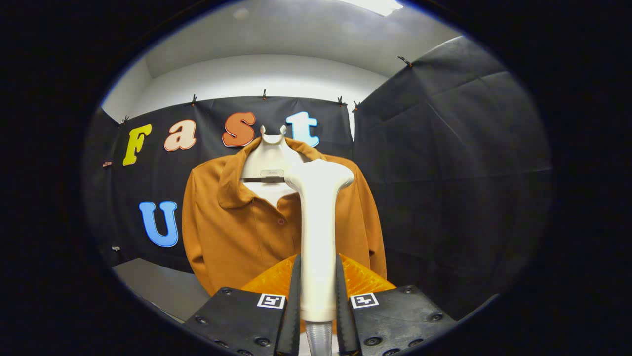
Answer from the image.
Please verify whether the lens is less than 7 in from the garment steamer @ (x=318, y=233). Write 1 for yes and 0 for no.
1

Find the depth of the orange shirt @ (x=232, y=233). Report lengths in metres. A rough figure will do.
0.28 m

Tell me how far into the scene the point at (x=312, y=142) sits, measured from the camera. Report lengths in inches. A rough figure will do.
40 in

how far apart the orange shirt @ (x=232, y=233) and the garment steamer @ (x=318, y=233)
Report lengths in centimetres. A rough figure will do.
24 cm

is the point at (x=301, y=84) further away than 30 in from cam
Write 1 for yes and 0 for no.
1

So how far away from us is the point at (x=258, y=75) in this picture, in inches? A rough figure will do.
37 in

